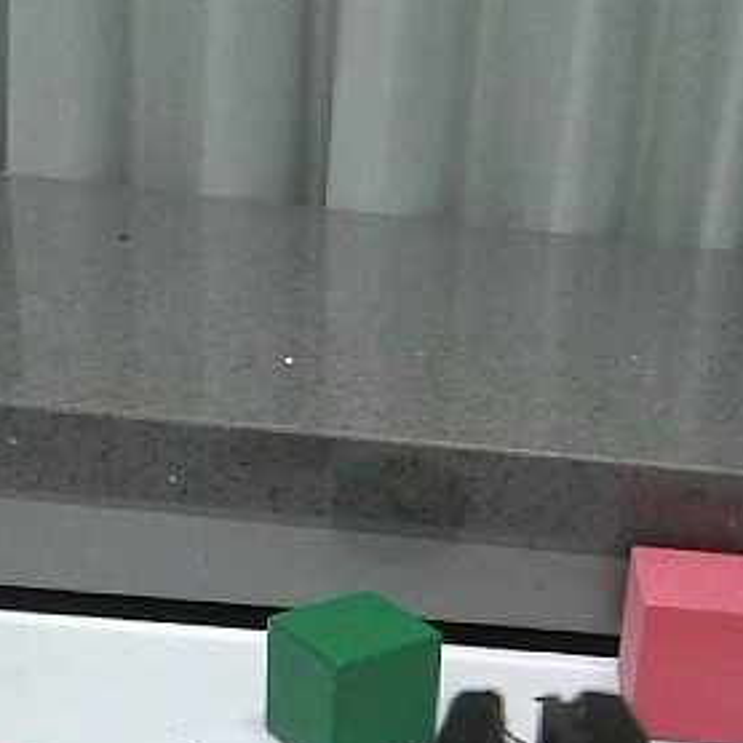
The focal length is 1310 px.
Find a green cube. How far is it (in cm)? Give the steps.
Pixel: (351, 661)
Endpoints: (269, 683), (437, 688)
Apparent size = √((437 − 269)² + (688 − 683)²) = 168 px
Real size ≈ 6.3 cm
Depth = focal length × real size / apparent size = 1310 × 6.3 / 168 = 49.1 cm
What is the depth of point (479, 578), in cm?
58.8
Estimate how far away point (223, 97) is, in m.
1.119
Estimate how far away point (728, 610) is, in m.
0.507
